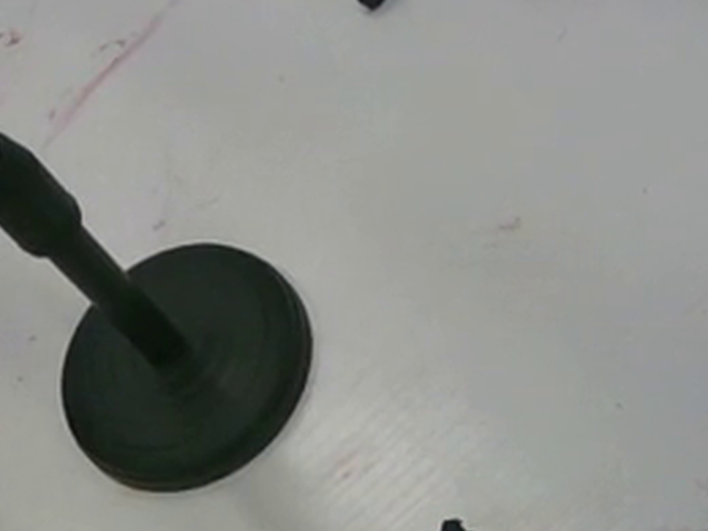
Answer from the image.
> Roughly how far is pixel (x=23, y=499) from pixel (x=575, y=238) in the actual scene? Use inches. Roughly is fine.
~10 inches
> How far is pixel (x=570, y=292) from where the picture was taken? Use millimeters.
It's 410 millimeters away.
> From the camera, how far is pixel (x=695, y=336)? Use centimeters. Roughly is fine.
The camera is 39 centimeters from pixel (x=695, y=336).
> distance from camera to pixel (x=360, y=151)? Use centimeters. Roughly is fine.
Close to 48 centimeters.
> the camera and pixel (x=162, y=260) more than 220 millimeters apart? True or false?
true
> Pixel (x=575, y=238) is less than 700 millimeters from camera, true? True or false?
true
